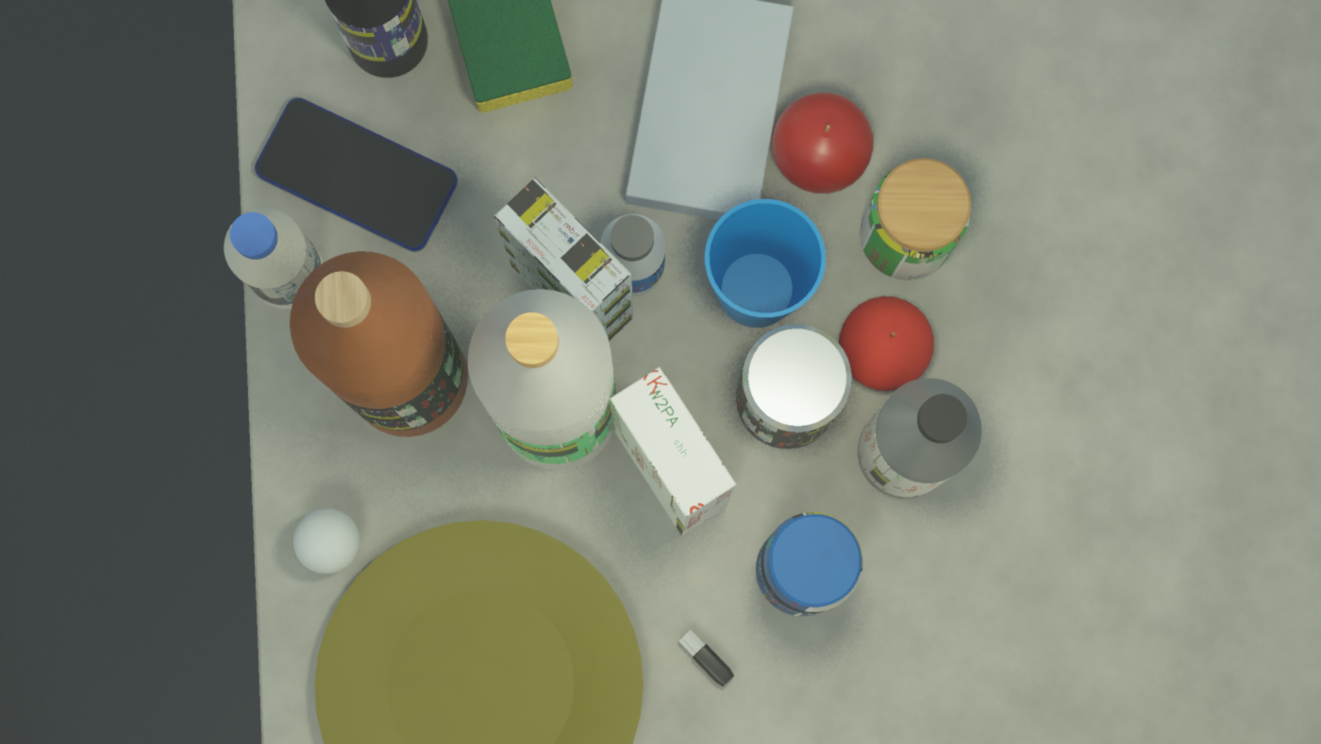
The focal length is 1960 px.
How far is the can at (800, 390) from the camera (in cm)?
133.7
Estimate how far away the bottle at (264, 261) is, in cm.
134.0
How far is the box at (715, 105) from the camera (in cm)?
144.0
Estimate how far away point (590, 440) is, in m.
1.324
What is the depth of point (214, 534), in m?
2.257
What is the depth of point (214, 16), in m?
2.351
